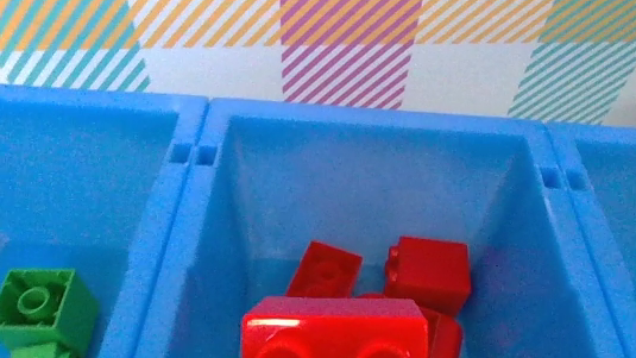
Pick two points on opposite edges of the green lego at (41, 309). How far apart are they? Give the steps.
Actual size: about 3.5 cm
Edges: (38, 343), (46, 270)
Size in the image = sqrt((46 - 38)^2 + (343 - 270)^2) = 73 px
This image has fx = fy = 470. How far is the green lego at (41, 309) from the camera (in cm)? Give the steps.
Distance from the camera = focal length * actual size / size in the image = 470 * 3.5 / 73 = 22.5 cm
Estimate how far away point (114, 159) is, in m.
0.219
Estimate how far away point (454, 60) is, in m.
0.324
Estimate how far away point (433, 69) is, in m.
0.327
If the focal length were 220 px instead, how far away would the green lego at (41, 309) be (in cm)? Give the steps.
Distance from the camera = focal length * actual size / size in the image = 220 * 3.5 / 73 = 10.5 cm
